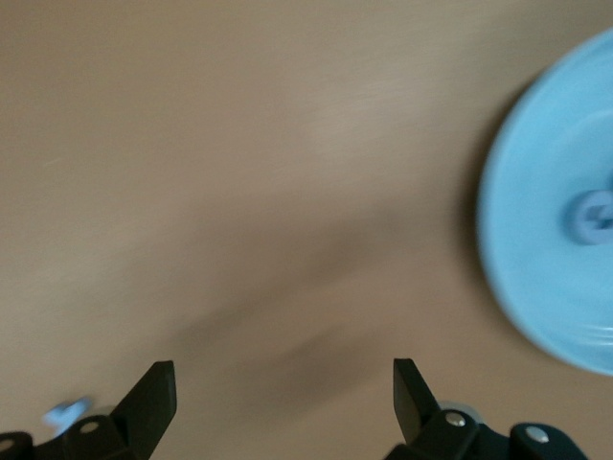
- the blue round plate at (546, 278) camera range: 0.226 m
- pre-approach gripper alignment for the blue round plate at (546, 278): right 0.158 m, up 0.024 m
